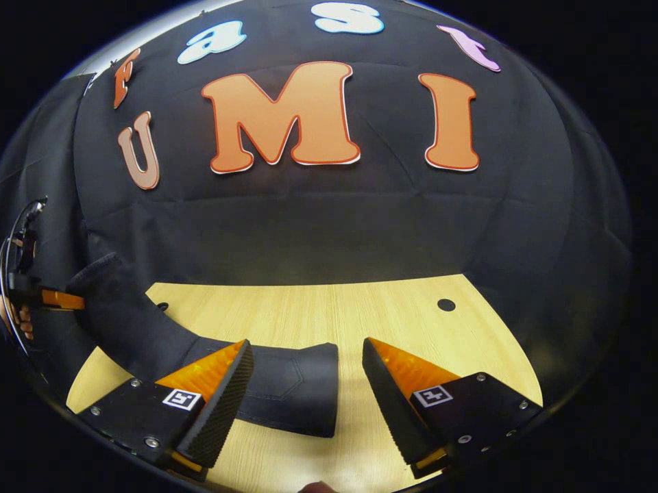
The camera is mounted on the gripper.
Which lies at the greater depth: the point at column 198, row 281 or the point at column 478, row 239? the point at column 198, row 281
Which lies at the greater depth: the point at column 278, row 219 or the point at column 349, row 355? the point at column 278, row 219
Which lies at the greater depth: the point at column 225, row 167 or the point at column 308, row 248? the point at column 308, row 248
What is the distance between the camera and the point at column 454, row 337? ~423 millimetres
